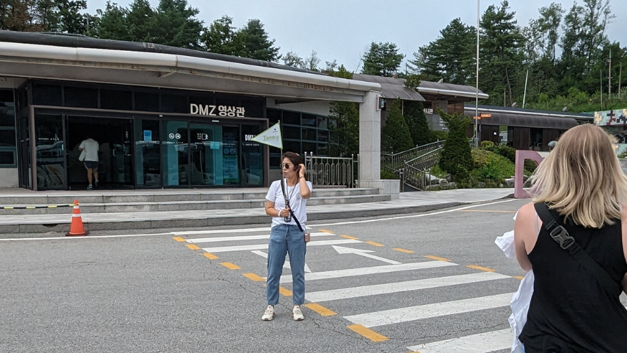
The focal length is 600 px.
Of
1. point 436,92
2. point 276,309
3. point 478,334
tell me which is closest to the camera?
point 478,334

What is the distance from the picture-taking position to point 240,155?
78.9 feet

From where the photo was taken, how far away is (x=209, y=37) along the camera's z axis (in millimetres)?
62751

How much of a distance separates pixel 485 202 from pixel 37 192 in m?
16.4

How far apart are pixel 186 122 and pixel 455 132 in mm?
15161

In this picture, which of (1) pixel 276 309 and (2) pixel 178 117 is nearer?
(1) pixel 276 309

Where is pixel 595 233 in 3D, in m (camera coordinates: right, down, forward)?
(1.10, 0.22, 2.22)

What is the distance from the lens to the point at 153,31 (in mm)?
71029

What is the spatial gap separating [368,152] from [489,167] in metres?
14.4

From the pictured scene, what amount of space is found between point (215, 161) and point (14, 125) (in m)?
6.91

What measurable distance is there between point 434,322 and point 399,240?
682 cm

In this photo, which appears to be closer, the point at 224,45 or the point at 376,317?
the point at 376,317

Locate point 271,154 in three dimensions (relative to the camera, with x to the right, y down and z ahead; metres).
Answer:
(-1.61, -0.86, 25.10)

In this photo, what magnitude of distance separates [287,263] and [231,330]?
13.3ft

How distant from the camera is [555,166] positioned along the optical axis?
236 cm

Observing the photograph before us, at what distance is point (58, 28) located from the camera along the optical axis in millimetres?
69453

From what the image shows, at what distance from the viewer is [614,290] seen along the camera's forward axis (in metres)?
2.20

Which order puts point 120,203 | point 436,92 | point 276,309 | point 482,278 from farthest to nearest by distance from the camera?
point 436,92 → point 120,203 → point 482,278 → point 276,309

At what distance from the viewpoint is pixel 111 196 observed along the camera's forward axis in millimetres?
18325

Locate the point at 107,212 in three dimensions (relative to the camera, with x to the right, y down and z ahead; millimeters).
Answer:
(-5577, 1049, 17089)

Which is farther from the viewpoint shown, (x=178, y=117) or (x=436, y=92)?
(x=436, y=92)

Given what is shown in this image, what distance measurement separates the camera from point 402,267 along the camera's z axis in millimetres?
9541

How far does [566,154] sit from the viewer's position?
2345 mm
